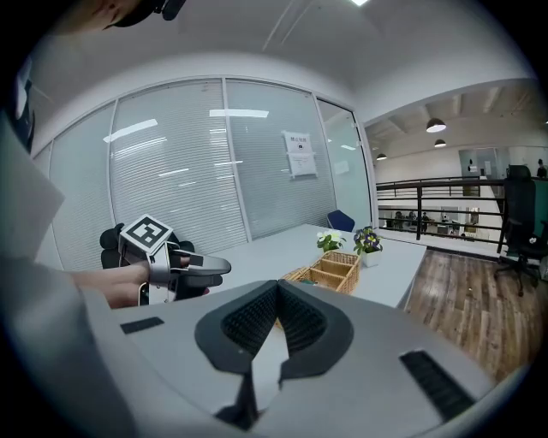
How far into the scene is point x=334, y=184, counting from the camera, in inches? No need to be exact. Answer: Around 57 inches.
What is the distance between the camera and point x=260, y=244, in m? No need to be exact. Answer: Around 0.97 metres.
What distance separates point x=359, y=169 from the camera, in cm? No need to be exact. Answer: Around 179 centimetres.
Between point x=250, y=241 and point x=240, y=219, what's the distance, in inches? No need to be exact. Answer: Around 8 inches.
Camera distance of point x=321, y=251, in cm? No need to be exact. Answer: Around 65 centimetres.
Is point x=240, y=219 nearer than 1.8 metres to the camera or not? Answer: Yep.
